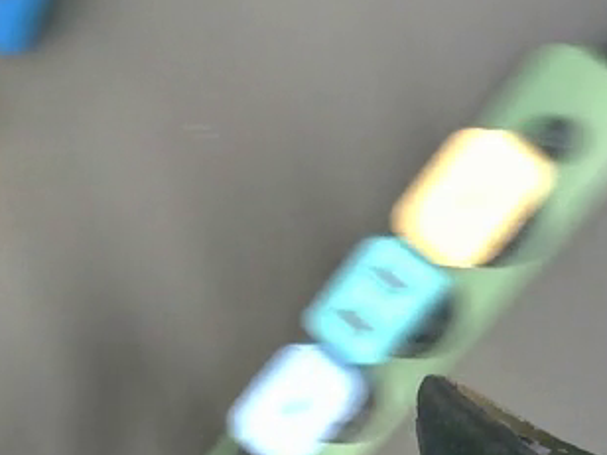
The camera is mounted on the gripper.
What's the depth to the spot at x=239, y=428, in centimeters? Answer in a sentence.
From the viewpoint of this photo, the spot at x=239, y=428 is 26.7 centimeters away.
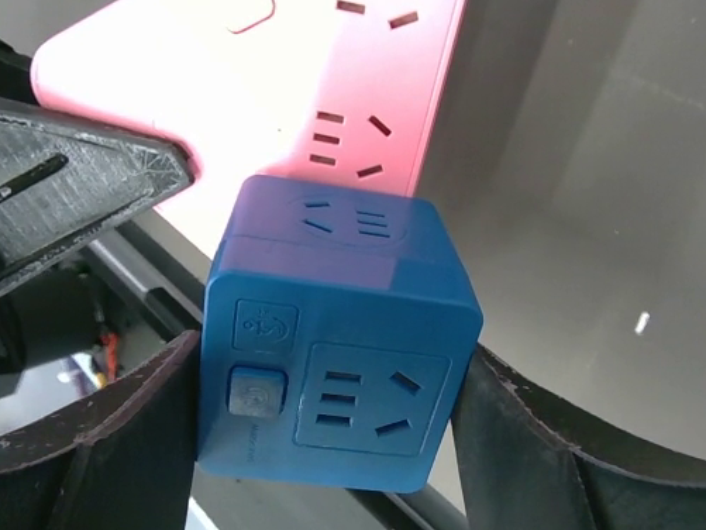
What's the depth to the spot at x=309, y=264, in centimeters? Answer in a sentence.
From the viewpoint of this photo, the spot at x=309, y=264 is 11.7 centimeters away.
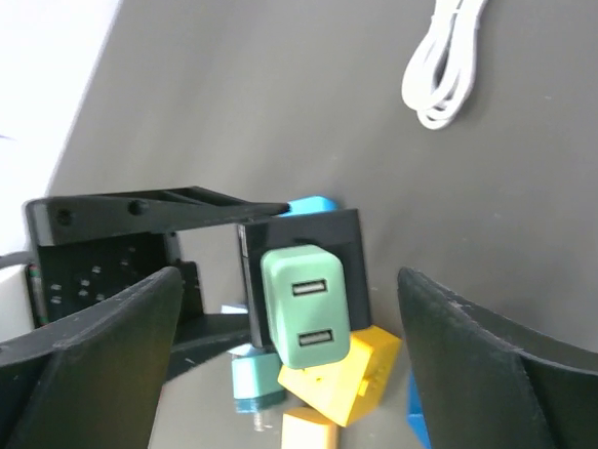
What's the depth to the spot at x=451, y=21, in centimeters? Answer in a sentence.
From the viewpoint of this photo, the spot at x=451, y=21 is 29.7 centimeters away.
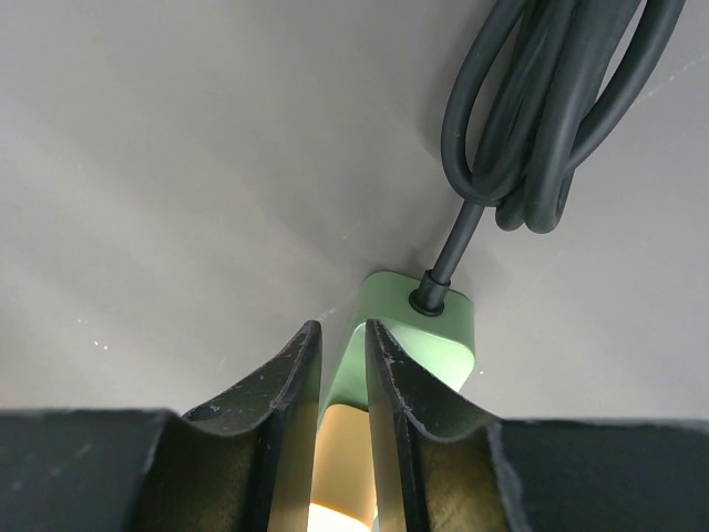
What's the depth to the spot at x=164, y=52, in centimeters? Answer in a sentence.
From the viewpoint of this photo, the spot at x=164, y=52 is 13.7 centimeters away.
